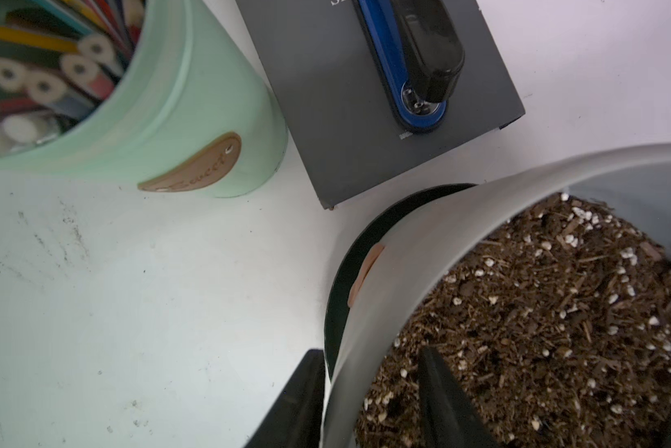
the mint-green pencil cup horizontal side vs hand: left
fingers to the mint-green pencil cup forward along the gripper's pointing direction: 0.060 meters
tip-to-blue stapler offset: 0.020 meters to the right, 0.101 meters up, 0.117 meters forward
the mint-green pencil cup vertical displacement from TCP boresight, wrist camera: 0.062 meters up
